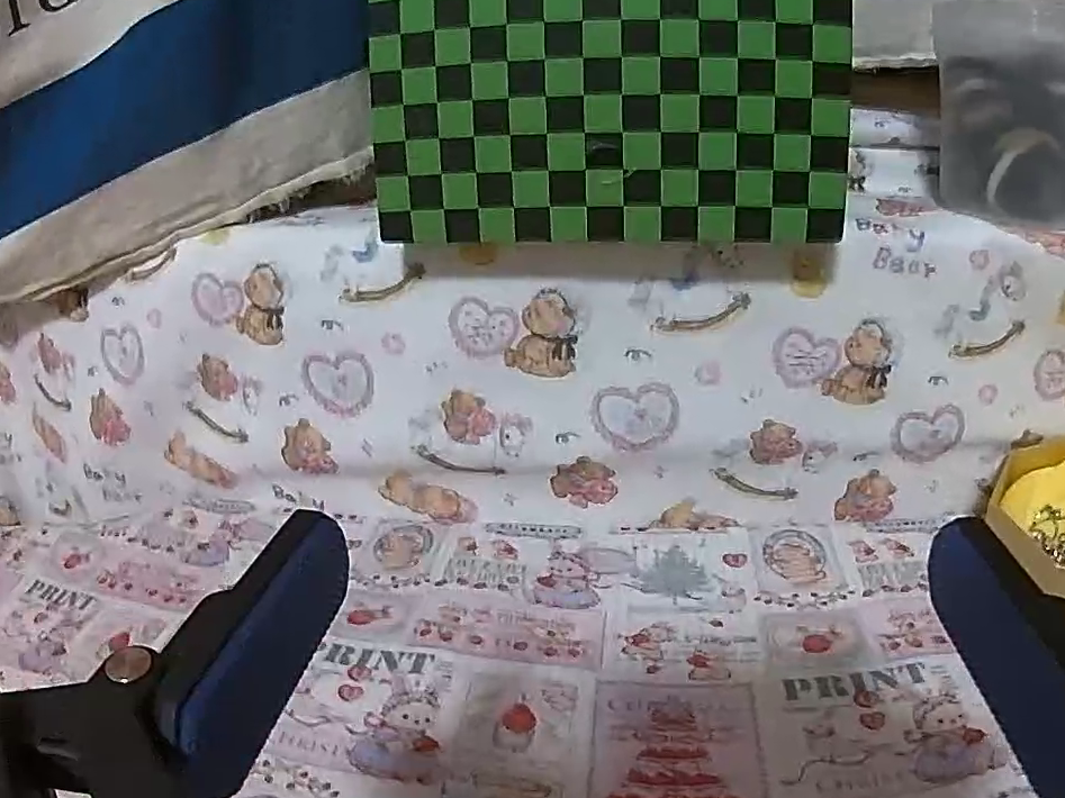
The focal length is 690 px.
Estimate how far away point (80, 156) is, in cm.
23.5
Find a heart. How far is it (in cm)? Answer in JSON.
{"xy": [639, 417], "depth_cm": 28.5}
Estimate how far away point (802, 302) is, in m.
0.271
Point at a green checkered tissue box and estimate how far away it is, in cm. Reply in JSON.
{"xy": [595, 62], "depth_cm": 22.3}
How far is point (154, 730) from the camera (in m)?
0.055
